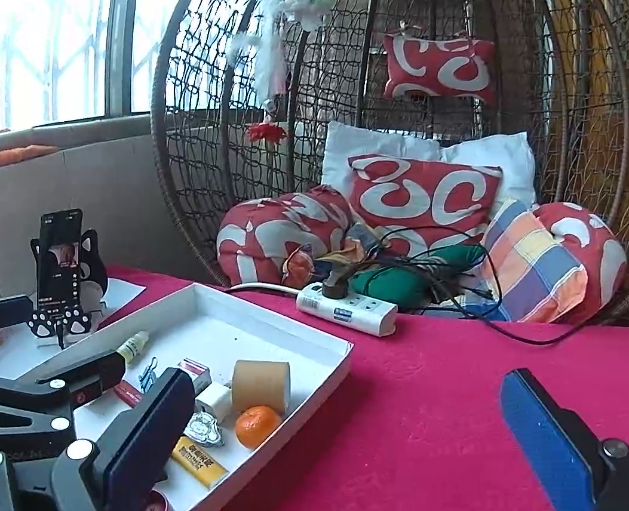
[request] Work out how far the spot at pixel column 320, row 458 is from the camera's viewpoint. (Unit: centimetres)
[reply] 27.5 cm, roughly.
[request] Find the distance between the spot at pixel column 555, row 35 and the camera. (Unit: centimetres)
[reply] About 67.0 cm.
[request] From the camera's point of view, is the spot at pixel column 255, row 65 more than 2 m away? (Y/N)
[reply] N.
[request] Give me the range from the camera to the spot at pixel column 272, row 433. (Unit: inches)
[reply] Maybe 10.6 in.
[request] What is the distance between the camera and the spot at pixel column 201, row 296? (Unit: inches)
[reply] The camera is 19.1 in from the spot at pixel column 201, row 296.
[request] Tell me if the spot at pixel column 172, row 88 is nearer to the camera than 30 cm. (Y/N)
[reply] N.
